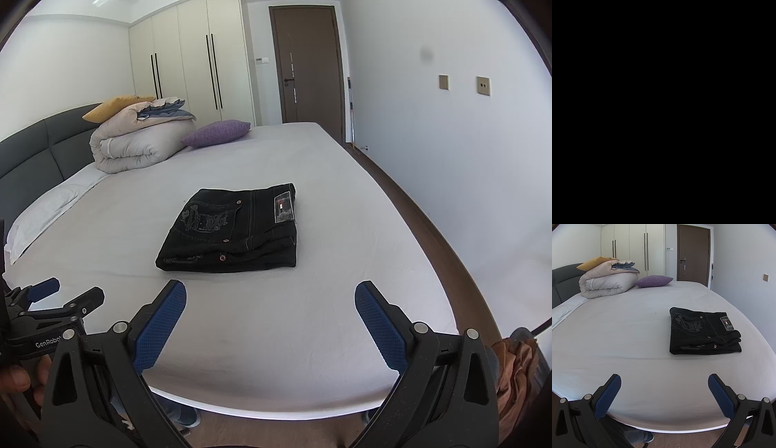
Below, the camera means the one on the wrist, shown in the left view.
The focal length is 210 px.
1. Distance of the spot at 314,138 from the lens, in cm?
105.1 cm
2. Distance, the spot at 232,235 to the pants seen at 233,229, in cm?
2.1 cm
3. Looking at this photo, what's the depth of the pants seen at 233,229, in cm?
43.1 cm
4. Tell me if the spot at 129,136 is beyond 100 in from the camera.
no
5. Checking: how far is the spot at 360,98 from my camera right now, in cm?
231.5 cm
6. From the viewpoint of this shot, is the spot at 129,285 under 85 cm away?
yes
